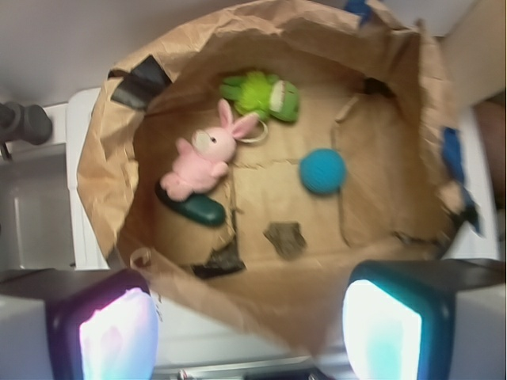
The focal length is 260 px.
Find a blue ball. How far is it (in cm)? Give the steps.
Position in the image: (322, 172)
Edges: (299, 171), (345, 171)
Span in pixels = 345 − 299 = 46 px
Actual span ≈ 4.0 cm
Depth = focal length × actual span / span in pixels = 260 × 4.0 / 46 = 22.6 cm
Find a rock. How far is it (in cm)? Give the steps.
Position in the image: (284, 238)
Edges: (275, 221), (300, 254)
Span in pixels = √((300 − 275)² + (254 − 221)²) = 41 px
Actual span ≈ 3.7 cm
Depth = focal length × actual span / span in pixels = 260 × 3.7 / 41 = 23.5 cm
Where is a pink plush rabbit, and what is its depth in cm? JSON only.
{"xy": [204, 153], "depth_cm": 22.6}
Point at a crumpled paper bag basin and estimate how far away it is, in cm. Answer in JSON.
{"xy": [103, 167], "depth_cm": 16.4}
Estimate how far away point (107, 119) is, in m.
0.157
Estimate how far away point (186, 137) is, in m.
0.263
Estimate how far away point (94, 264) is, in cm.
25.8
